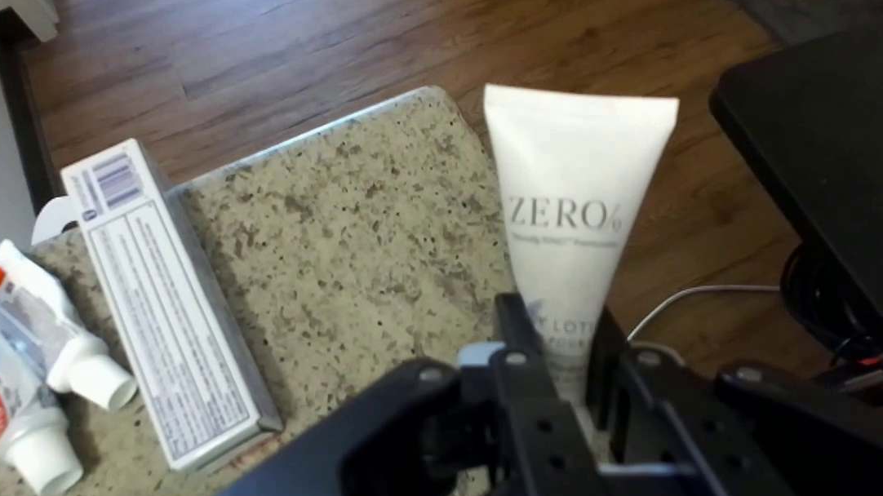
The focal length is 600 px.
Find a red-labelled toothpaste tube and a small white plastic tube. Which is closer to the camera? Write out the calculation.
Red-labelled toothpaste tube: at (13, 398), depth ≈ 23.0 cm
Small white plastic tube: at (20, 292), depth ≈ 25.8 cm
Depths: 23.0 < 25.8
Closer: red-labelled toothpaste tube
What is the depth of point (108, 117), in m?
1.302
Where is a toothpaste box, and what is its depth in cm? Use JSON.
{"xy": [201, 386], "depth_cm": 21.8}
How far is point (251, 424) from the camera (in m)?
0.212
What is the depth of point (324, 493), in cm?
8.9
